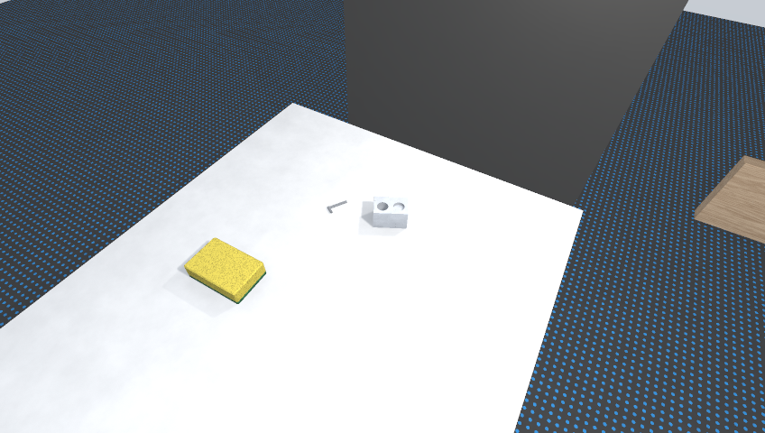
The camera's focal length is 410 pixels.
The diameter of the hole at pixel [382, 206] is 2.2 centimetres.
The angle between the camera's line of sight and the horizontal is 49 deg.
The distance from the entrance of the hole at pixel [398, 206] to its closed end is 0.7 centimetres.
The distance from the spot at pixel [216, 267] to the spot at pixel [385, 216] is 31.4 centimetres.
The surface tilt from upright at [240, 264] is 90 deg.
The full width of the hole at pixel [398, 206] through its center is 2.2 centimetres.
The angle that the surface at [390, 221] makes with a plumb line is 0 deg.
